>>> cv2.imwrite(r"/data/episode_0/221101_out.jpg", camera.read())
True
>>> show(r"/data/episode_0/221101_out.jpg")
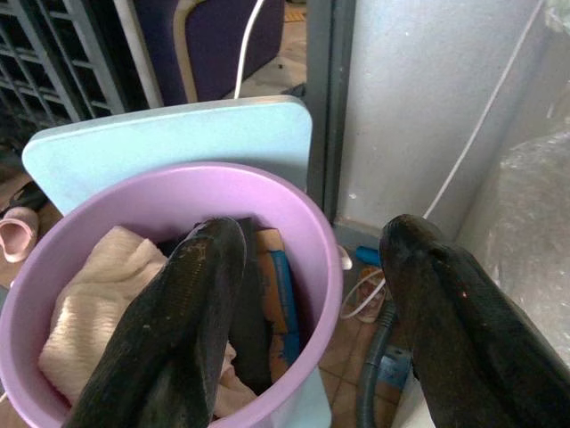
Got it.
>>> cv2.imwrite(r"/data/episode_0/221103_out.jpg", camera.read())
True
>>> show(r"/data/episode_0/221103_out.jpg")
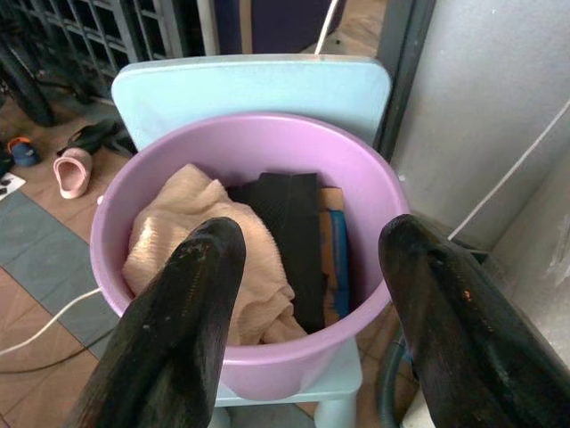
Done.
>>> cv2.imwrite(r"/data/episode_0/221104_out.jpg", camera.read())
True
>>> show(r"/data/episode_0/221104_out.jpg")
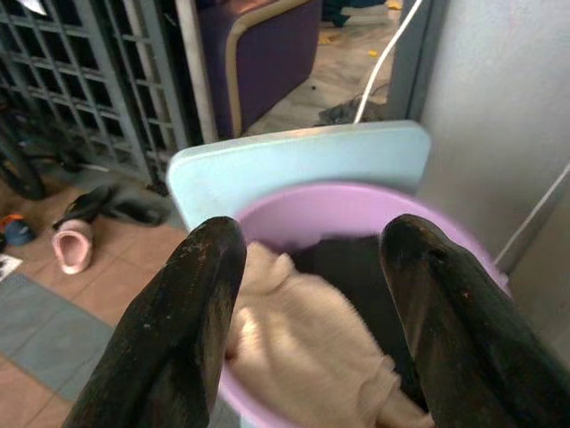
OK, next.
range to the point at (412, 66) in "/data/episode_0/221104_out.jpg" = 72.0 cm
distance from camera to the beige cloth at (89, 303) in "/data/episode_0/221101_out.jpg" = 34.7 cm
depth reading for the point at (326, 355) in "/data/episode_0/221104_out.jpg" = 36.7 cm
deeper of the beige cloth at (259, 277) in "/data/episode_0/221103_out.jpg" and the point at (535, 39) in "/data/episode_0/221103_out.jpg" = the point at (535, 39) in "/data/episode_0/221103_out.jpg"
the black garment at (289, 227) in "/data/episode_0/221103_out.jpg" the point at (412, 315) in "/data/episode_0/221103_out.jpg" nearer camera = the point at (412, 315) in "/data/episode_0/221103_out.jpg"
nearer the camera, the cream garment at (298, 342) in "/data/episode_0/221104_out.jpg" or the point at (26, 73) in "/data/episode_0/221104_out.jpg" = the cream garment at (298, 342) in "/data/episode_0/221104_out.jpg"
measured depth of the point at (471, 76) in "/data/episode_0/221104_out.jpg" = 73.3 cm
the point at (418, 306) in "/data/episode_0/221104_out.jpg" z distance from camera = 8.2 cm
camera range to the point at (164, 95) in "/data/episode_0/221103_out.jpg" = 47.0 cm
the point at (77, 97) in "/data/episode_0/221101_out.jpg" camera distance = 115.4 cm
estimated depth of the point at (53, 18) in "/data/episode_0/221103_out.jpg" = 134.1 cm
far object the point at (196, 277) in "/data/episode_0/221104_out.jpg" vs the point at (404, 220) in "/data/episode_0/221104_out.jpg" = the point at (404, 220) in "/data/episode_0/221104_out.jpg"
